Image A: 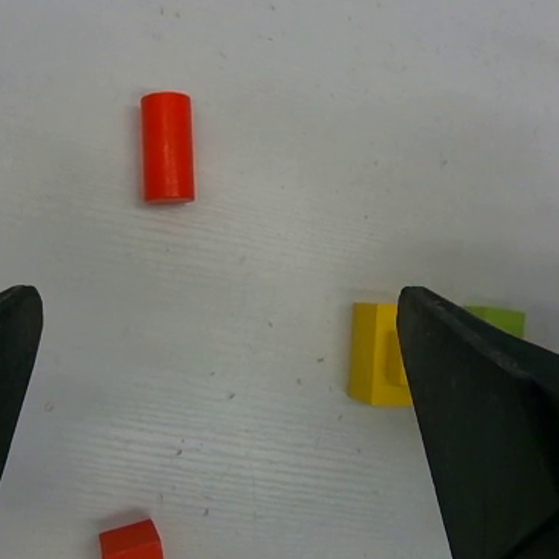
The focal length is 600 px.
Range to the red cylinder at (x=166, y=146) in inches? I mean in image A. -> I'd say 10.8 in.
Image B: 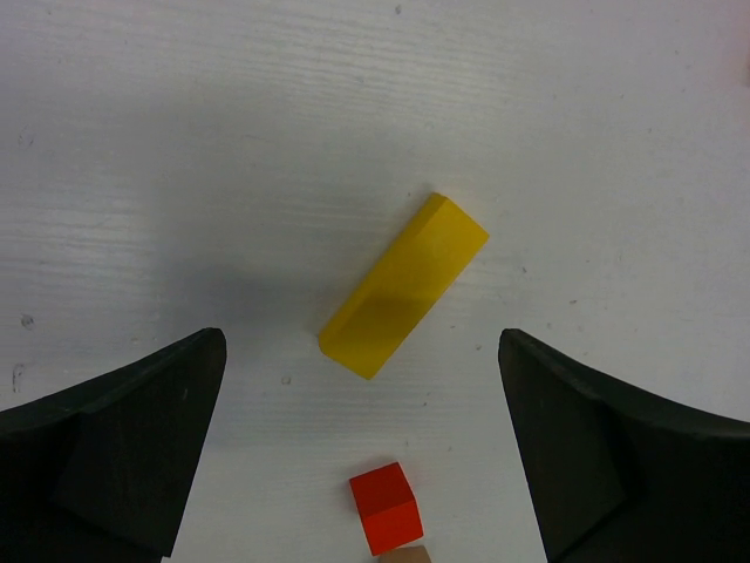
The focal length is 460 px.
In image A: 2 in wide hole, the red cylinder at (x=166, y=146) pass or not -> Yes.
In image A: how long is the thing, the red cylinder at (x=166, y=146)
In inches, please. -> 2.0 in.
